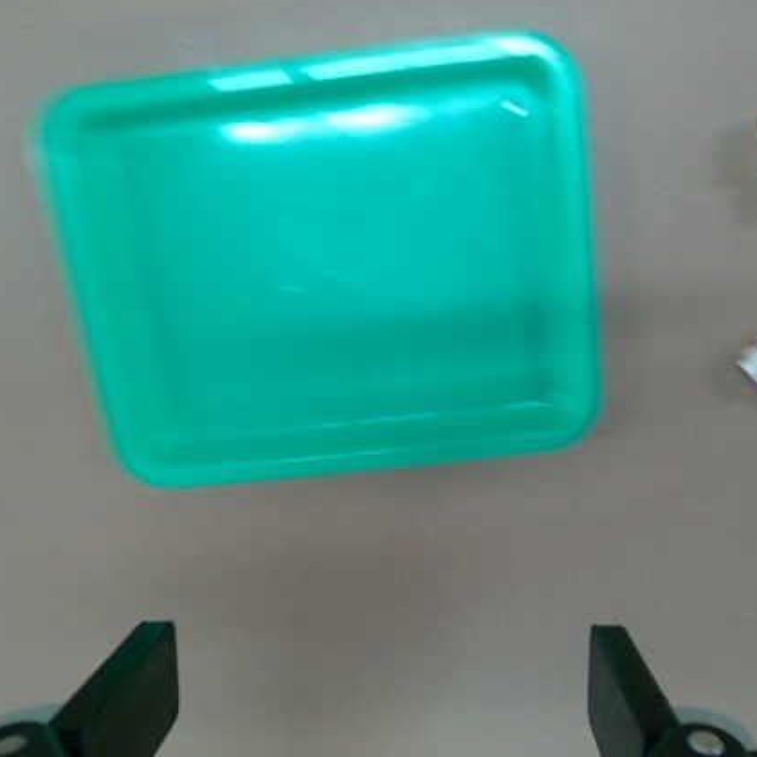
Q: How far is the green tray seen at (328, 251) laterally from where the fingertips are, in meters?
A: Maybe 0.057 m to the left.
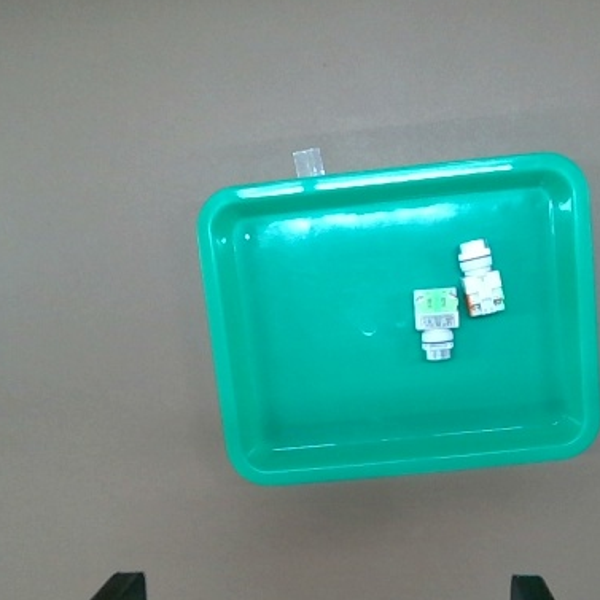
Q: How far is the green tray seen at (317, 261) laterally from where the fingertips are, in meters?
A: Maybe 0.037 m to the left.
